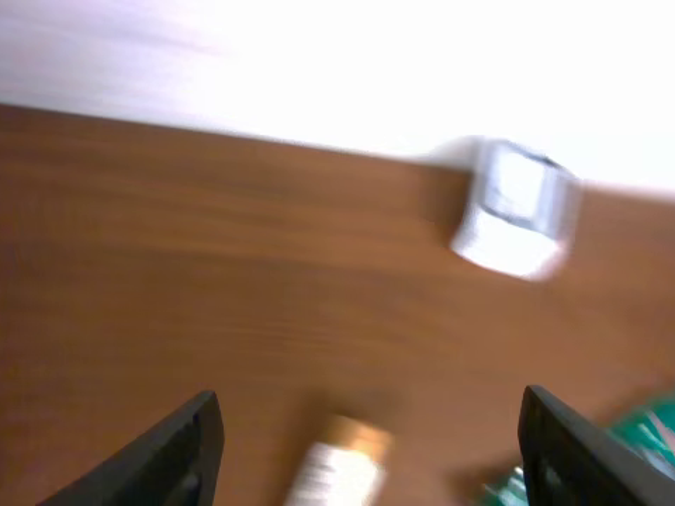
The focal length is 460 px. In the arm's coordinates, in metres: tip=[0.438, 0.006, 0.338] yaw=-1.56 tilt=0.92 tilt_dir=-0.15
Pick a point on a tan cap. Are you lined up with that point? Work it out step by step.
Tan cap: at (352, 435)
Going straight down, the gripper lands at: (290, 458)
Offset right in the image ≈ 0.047 m
Offset up in the image ≈ 0.018 m
Image right, in the arm's axes = (cos(yaw), sin(yaw)) = (cos(-1.56), sin(-1.56)) = (0.011, -1.000)
Image up, in the arm's axes = (-sin(yaw), cos(yaw)) = (1.000, 0.011)
Move = offset right * image right + offset up * image up = 0.047 * (0.011, -1.000) + 0.018 * (1.000, 0.011) = (0.019, -0.047) m
Goal = tip + move = (0.438, 0.006) + (0.019, -0.047) = (0.457, -0.041) m
Length of the move = sqrt(0.019^2 + (-0.047)^2) = 0.051 m
Lined up (within 0.02 m)? 0.051 >= 0.02, so no
